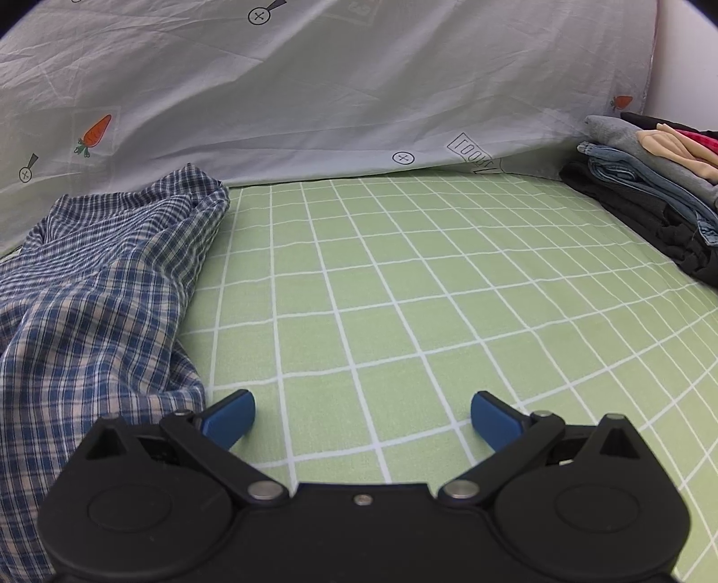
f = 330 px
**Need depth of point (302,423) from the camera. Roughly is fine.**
The camera is 14 cm from point (302,423).

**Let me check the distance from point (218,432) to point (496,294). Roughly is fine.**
Looks like 19 cm.

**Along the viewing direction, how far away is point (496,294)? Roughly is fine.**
About 22 cm from the camera.

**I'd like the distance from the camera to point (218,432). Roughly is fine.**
It's 9 cm away.

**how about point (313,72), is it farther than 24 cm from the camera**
Yep

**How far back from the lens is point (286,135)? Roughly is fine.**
Somewhere near 39 cm.

